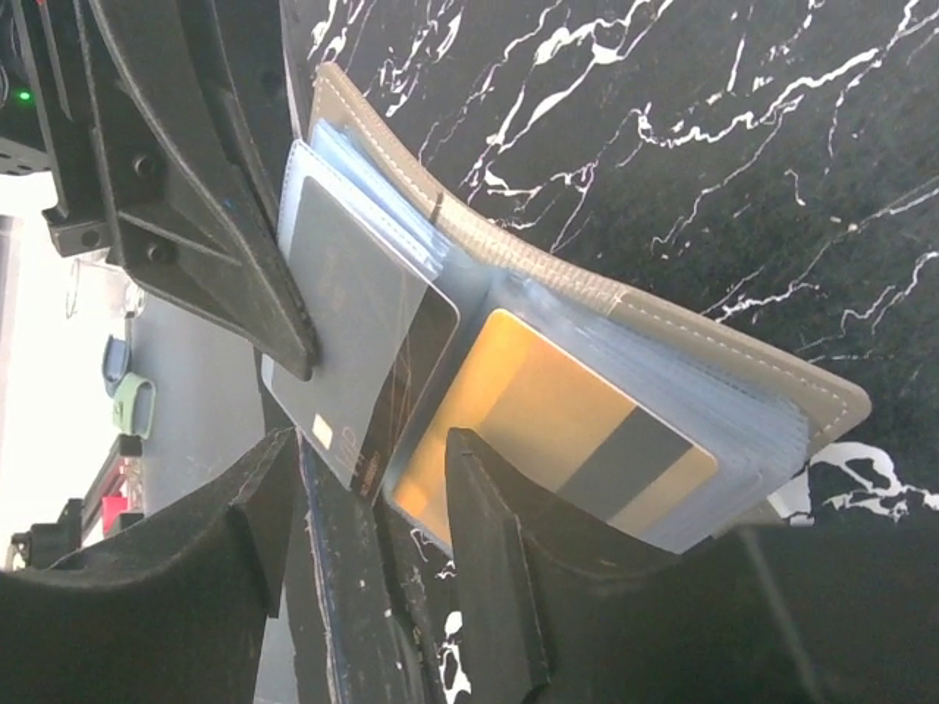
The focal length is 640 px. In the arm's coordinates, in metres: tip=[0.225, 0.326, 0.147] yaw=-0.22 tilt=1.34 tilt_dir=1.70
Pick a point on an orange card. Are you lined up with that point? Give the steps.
Orange card: pixel (534, 424)
Where the gripper would land if it went straight down: (410, 440)
Error right in the image ≈ 0.034 m
Error up in the image ≈ -0.001 m
Image right, in the arm's axes = (cos(yaw), sin(yaw)) = (cos(-0.22), sin(-0.22)) = (0.976, -0.218)
Image up, in the arm's axes = (-sin(yaw), cos(yaw)) = (0.218, 0.976)
Move = error right × image right + error up × image up = 0.034 × (0.976, -0.218) + (-0.001) × (0.218, 0.976) = (0.033, -0.008) m
Goal = tip + move = (0.225, 0.326) + (0.033, -0.008) = (0.258, 0.318) m
Distance to move = √(0.033² + (-0.008)²) = 0.034 m
Lined up (within 0.02 m)? 0.034 ≥ 0.02, so no
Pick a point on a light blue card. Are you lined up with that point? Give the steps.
Light blue card: pixel (357, 330)
Where the gripper would land if it went straight down: (410, 440)
Error right in the image ≈ 0.000 m
Error up in the image ≈ 0.026 m
Image right, in the arm's axes = (cos(yaw), sin(yaw)) = (cos(-0.22), sin(-0.22)) = (0.976, -0.218)
Image up, in the arm's axes = (-sin(yaw), cos(yaw)) = (0.218, 0.976)
Move = error right × image right + error up × image up = 0.000 × (0.976, -0.218) + 0.026 × (0.218, 0.976) = (0.006, 0.025) m
Goal = tip + move = (0.225, 0.326) + (0.006, 0.025) = (0.231, 0.351) m
Distance to move = √(0.006² + 0.025²) = 0.026 m
Lined up (within 0.02 m)? 0.026 ≥ 0.02, so no
